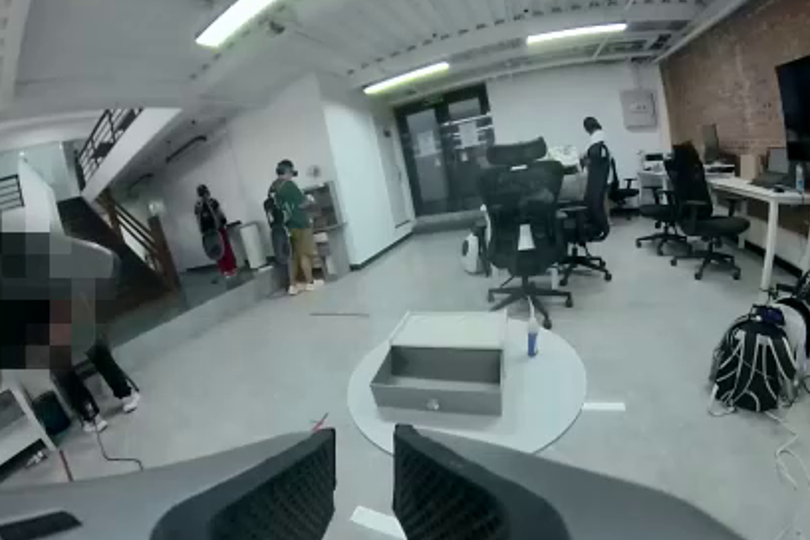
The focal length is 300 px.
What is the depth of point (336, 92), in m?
3.74
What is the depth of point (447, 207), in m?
5.71
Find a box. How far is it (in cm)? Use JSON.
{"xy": [441, 366], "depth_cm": 60.1}
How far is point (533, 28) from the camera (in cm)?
268.3
